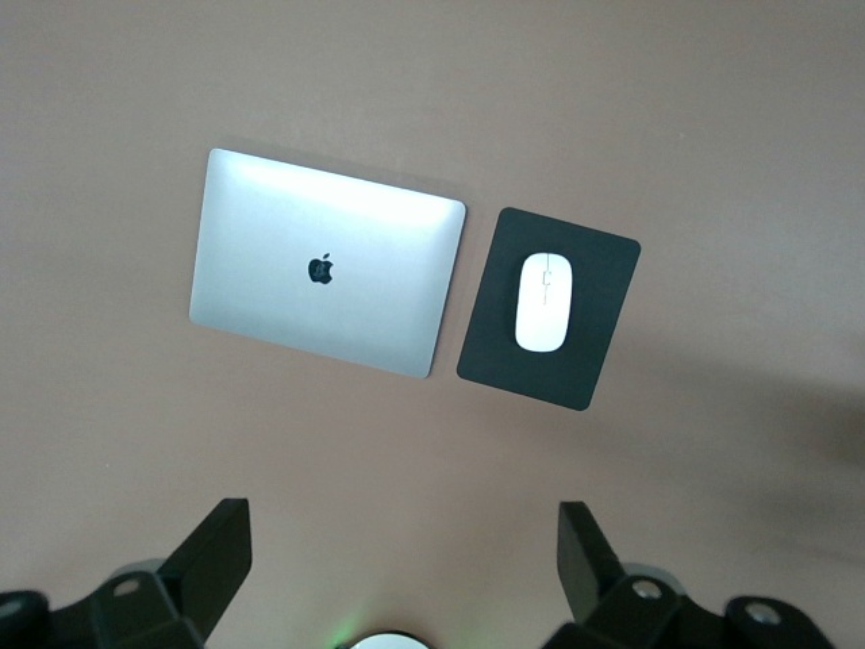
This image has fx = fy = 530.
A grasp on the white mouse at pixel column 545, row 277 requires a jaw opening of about six centimetres.
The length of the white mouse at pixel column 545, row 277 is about eleven centimetres.
